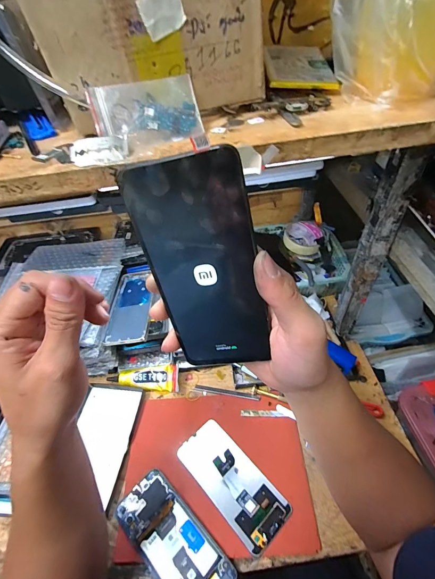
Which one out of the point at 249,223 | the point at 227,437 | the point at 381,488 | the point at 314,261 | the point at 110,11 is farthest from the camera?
the point at 314,261

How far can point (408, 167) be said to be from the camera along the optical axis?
32.6 centimetres

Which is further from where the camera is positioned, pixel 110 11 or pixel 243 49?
pixel 243 49

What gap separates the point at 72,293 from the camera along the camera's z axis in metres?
0.194

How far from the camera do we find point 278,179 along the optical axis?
1.706 ft

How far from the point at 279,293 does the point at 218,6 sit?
20.9 cm

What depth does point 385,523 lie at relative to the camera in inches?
11.09

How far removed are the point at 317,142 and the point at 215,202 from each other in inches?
4.41

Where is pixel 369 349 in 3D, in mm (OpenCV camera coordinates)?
(360, 142, 702)

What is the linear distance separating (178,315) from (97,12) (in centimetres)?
21.6

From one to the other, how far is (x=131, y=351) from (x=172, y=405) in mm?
124

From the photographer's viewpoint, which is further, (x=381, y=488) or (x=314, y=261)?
(x=314, y=261)

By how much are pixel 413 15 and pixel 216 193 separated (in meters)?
0.197

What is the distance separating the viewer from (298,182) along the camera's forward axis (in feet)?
1.764

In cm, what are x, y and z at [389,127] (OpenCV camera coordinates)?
(13.1, -12.3, 22.6)

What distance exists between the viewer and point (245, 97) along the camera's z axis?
25.7 centimetres

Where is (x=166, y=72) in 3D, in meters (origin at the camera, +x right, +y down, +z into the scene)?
(-0.040, -0.172, 0.236)

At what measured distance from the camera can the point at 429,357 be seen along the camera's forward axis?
1.784 ft

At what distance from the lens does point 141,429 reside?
467mm

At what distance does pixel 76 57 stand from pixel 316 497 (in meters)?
0.531

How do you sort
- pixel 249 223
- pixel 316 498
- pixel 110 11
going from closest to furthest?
pixel 249 223
pixel 110 11
pixel 316 498

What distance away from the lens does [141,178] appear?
174 millimetres

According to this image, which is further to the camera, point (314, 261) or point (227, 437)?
point (314, 261)
